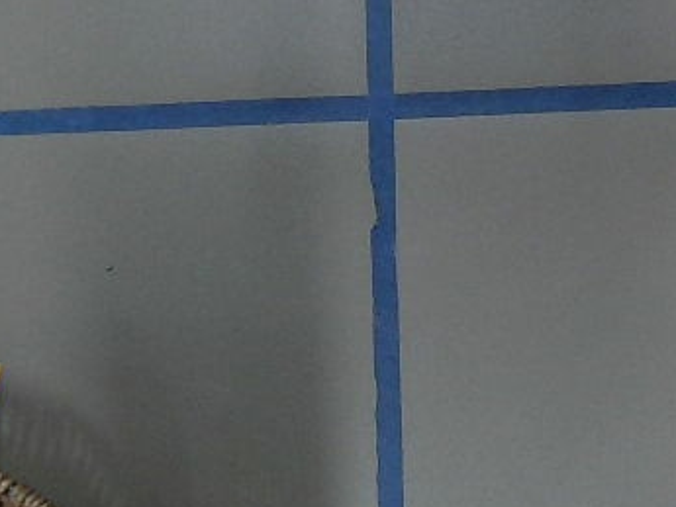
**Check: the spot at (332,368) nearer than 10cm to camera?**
No.

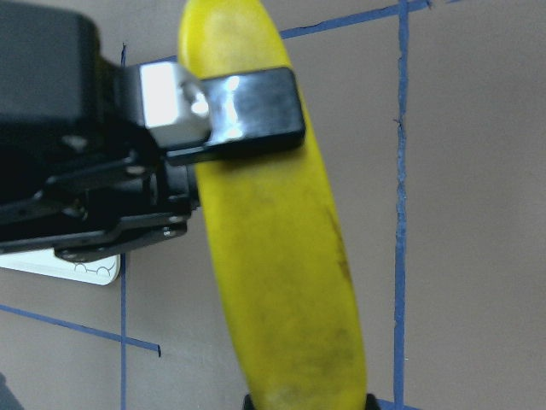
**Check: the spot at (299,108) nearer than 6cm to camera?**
No.

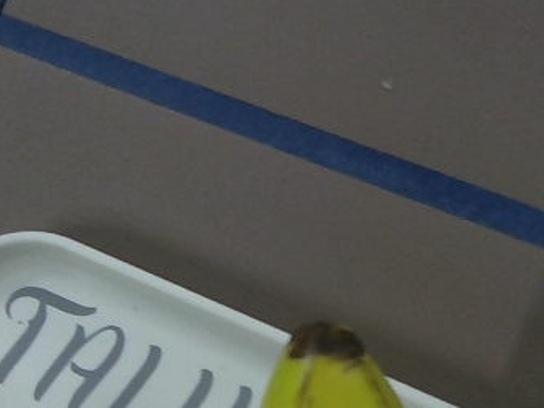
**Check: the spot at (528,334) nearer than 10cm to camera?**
No.

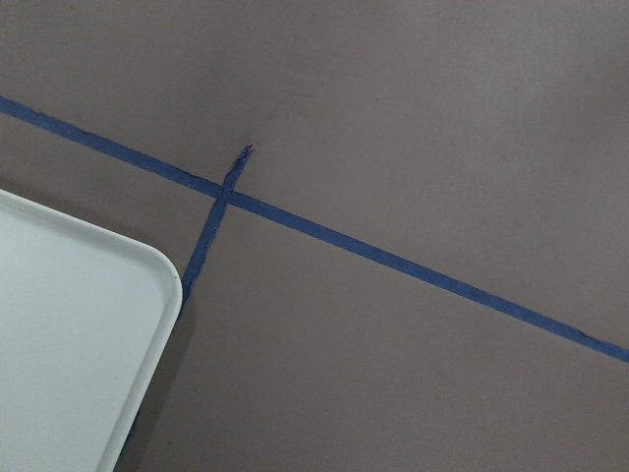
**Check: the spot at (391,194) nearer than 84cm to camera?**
Yes.

